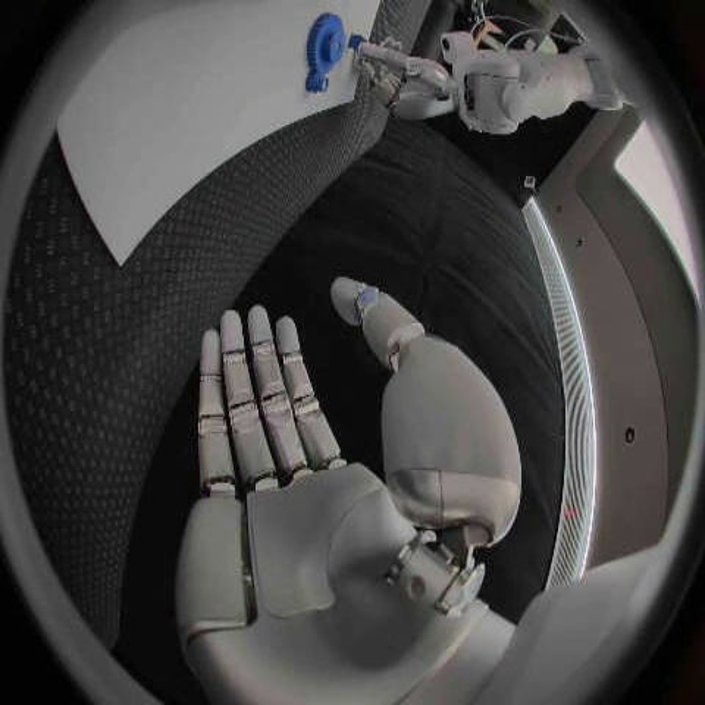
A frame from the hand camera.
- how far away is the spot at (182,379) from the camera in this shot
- 18.7 cm
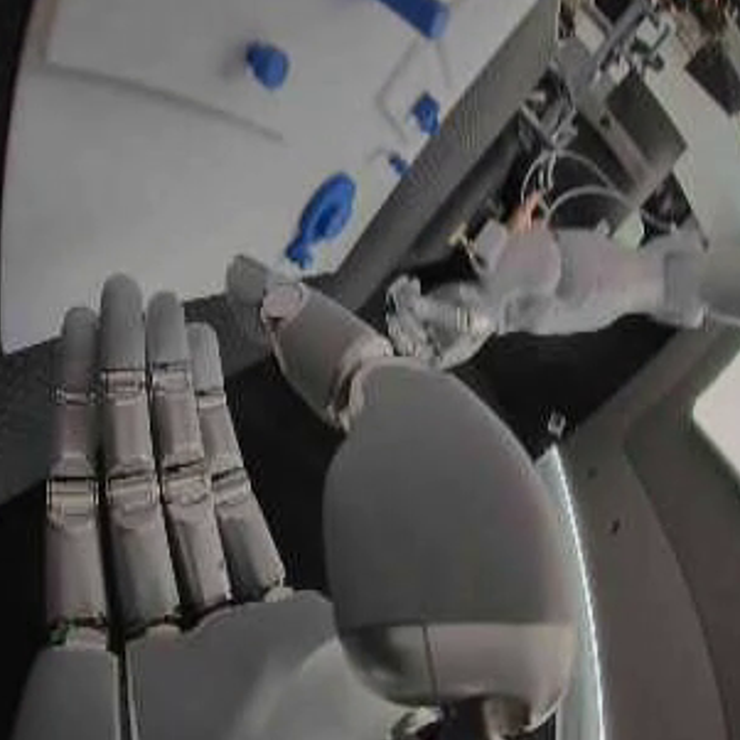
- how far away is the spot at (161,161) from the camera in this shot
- 11.5 cm
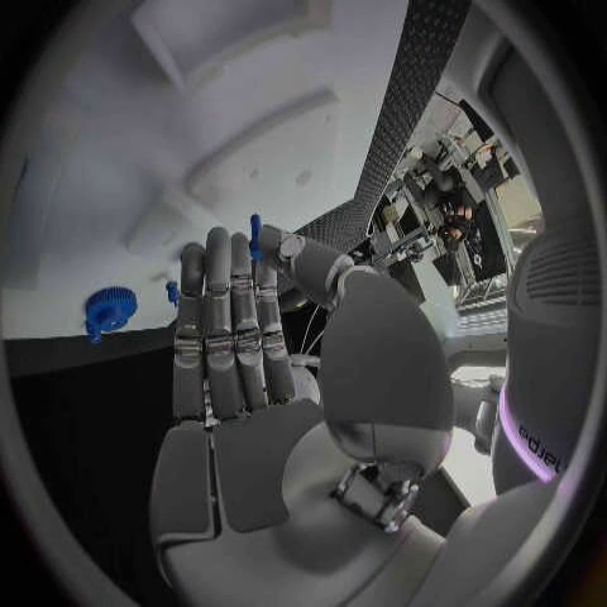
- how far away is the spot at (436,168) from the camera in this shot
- 144.9 cm
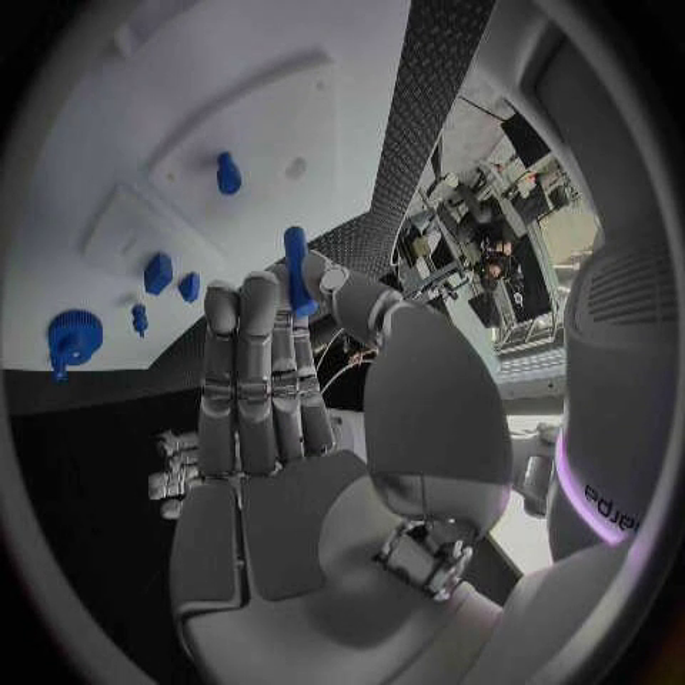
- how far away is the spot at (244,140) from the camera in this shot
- 8.0 cm
